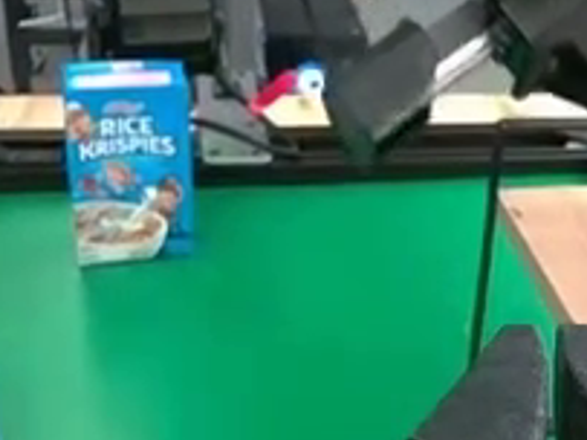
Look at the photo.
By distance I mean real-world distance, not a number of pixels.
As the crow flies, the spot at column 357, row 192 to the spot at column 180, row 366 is 24.5 cm.
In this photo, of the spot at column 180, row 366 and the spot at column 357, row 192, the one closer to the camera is the spot at column 180, row 366.
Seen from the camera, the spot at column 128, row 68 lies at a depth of 61.0 cm.
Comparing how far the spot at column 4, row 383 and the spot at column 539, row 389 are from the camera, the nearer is the spot at column 539, row 389.
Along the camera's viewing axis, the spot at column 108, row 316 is 59.5 cm out.
